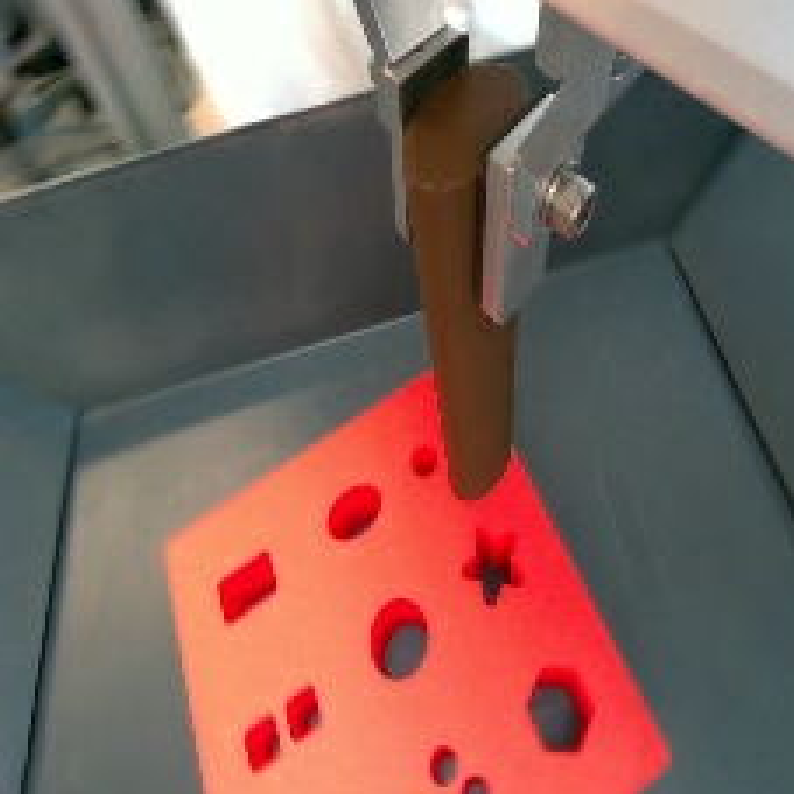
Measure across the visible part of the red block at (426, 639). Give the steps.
Actual size ≈ 23.1 cm
Edges: (200, 757), (573, 564)
Size in the image = √((573 − 200)² + (757 − 564)²) = 420 px
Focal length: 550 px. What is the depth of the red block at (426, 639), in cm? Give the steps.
Depth = focal length × actual size ÷ size in the image = 550 × 23.1 ÷ 420 = 30.2 cm
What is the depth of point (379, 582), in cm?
33.8
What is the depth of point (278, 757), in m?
0.302
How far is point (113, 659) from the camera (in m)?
0.380
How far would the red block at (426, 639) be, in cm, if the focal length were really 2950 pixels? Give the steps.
Depth = focal length × actual size ÷ size in the image = 2950 × 23.1 ÷ 420 = 162.2 cm
